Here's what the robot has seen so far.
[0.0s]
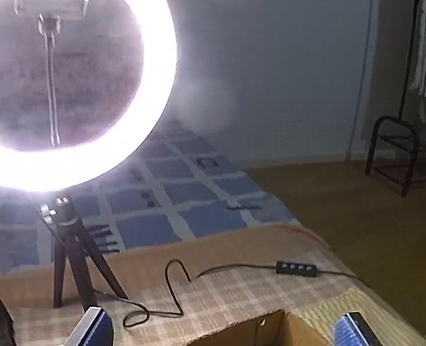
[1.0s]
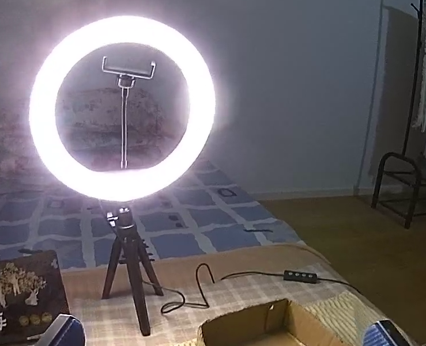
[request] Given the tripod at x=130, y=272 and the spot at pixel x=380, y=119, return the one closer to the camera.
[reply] The tripod at x=130, y=272
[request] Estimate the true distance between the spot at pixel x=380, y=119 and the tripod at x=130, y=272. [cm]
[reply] About 220.1 centimeters
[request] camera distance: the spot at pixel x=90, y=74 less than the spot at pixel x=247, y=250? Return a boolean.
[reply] False
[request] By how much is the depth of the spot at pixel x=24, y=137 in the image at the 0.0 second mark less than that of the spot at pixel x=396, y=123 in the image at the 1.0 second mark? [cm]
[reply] 196.7 centimeters
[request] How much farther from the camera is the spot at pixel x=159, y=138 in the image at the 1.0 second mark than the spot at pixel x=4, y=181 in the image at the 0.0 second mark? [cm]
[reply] 96.2 centimeters
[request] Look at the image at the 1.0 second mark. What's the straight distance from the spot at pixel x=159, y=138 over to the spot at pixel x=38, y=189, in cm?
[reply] About 47.7 centimeters
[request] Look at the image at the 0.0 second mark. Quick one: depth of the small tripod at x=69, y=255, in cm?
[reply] About 39.0 centimeters
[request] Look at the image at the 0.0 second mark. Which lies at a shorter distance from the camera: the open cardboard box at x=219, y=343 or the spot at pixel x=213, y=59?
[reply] The open cardboard box at x=219, y=343
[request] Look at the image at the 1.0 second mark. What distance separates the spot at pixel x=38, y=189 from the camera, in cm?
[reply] About 118.0 centimeters
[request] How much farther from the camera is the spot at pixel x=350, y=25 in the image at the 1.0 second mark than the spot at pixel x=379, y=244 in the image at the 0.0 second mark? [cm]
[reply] 68.2 centimeters
